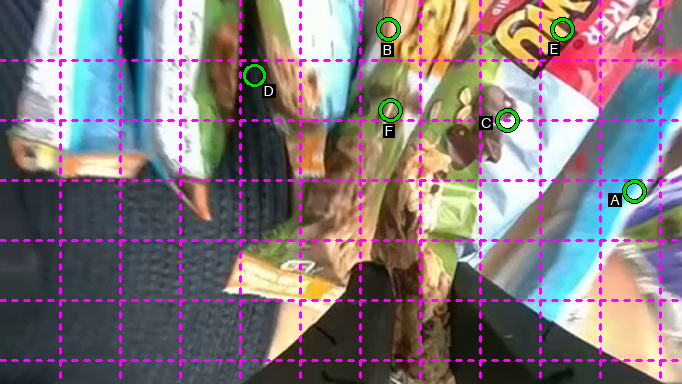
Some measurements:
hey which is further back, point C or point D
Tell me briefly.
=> Point D is further away.
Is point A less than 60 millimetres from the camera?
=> nope
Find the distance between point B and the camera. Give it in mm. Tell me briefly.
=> 137 millimetres or so.
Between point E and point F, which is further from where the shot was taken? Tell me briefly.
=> Point F, by depth.
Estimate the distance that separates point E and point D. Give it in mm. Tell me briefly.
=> Around 107 millimetres.
